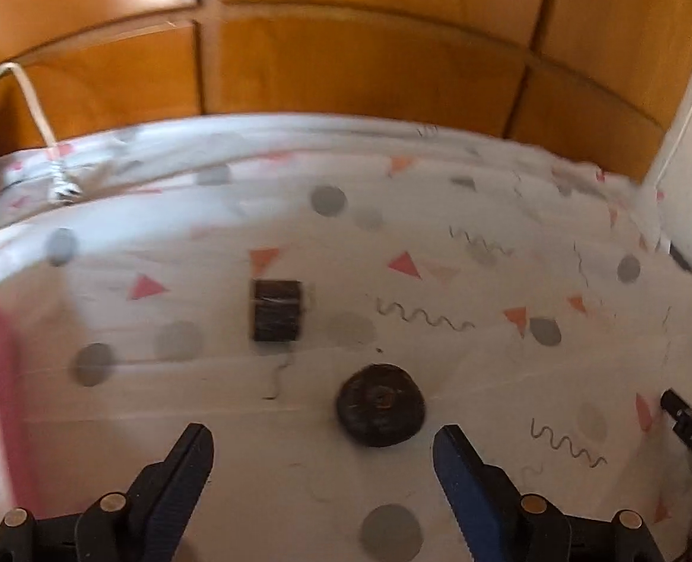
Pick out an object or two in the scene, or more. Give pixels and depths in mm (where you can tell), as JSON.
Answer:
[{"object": "pink-rimmed box", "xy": [6, 380]}, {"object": "dark round fruit", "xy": [380, 405], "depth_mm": 163}]

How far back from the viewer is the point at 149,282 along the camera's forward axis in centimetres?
21.8

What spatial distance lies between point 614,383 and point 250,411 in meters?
0.265

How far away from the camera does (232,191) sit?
27.7 centimetres

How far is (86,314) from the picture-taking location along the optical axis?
191mm

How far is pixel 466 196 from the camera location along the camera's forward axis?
330 mm

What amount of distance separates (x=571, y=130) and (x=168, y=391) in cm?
59.7

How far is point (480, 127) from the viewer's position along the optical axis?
17.20 inches

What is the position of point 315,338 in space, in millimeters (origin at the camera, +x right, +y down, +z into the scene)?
(-18, 34, 211)

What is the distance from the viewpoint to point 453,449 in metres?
0.094

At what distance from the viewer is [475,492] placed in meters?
0.075

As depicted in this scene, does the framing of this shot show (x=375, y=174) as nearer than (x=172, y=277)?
No

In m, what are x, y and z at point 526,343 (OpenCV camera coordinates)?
(0.129, 0.040, 0.234)

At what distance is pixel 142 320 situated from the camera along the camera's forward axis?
0.197 m

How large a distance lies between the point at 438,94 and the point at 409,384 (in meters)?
0.369

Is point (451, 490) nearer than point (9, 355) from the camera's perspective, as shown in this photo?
Yes

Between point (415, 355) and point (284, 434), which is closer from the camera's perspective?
point (284, 434)

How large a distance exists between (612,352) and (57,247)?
452 mm
